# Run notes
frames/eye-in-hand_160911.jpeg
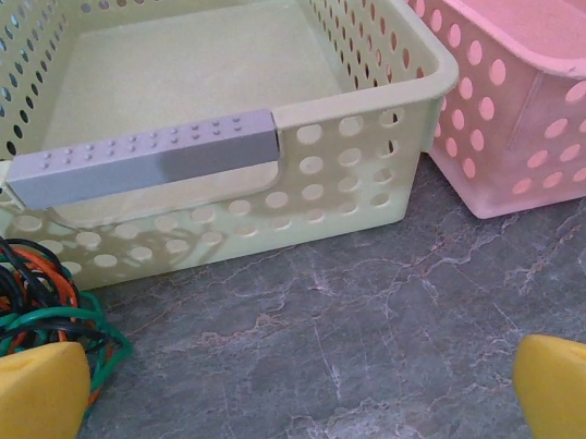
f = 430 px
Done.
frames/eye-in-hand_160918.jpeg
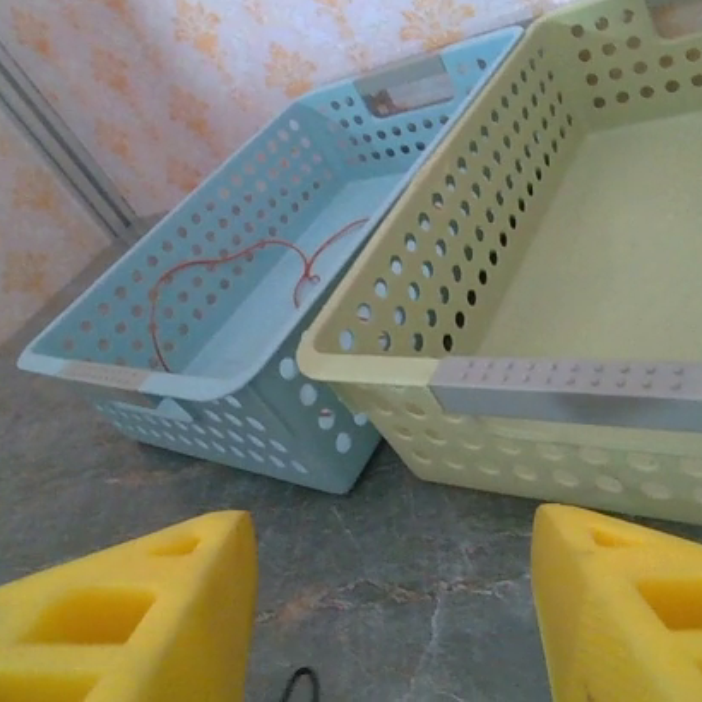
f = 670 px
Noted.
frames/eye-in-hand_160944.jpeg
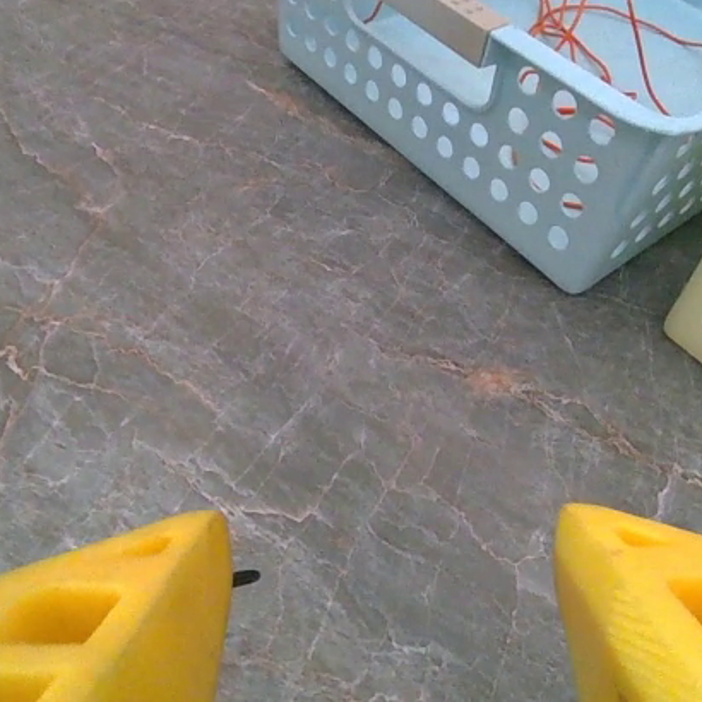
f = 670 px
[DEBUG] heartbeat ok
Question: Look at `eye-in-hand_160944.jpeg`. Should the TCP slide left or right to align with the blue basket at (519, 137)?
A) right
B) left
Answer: A)

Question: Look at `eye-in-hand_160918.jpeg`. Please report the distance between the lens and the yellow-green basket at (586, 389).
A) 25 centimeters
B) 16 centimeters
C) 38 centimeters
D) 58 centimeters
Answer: B)

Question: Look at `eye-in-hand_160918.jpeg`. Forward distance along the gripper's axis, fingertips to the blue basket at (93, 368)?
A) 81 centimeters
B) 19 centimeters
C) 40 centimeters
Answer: B)

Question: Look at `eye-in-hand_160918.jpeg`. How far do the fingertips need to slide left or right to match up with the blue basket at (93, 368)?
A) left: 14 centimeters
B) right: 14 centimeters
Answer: A)

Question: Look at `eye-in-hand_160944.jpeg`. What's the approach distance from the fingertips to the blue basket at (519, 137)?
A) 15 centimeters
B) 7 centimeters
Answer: A)

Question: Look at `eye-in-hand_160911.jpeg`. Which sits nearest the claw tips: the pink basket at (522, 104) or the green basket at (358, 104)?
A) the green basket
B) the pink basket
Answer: A)

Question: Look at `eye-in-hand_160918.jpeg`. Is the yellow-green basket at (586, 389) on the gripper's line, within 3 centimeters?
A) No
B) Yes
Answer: A)

